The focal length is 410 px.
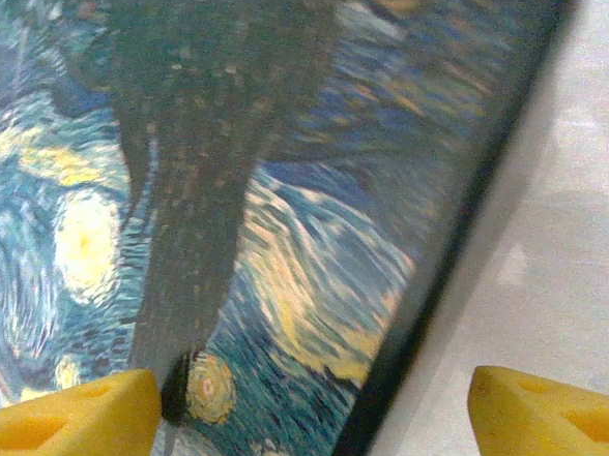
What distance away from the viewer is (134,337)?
11.1cm

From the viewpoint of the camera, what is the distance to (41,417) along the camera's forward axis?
0.233ft

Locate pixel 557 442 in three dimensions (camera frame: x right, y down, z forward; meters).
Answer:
(0.039, 0.033, 0.061)

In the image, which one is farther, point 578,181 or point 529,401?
point 578,181

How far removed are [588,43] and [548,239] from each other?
6.0cm

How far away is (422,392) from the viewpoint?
0.146 m

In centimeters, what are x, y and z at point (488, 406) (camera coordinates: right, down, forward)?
(3.8, 3.7, 8.3)

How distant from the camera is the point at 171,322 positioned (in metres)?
0.107

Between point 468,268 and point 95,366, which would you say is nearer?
point 95,366

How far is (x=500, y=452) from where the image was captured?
0.078 meters

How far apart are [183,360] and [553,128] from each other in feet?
0.423

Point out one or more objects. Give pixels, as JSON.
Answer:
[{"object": "painted box", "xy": [291, 193]}]

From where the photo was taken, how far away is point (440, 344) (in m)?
0.143

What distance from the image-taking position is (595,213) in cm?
12.1

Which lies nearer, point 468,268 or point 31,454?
point 31,454

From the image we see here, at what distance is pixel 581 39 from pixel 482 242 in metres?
0.068

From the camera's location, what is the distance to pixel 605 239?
11.9 centimetres

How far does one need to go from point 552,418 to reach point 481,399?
2.1 centimetres
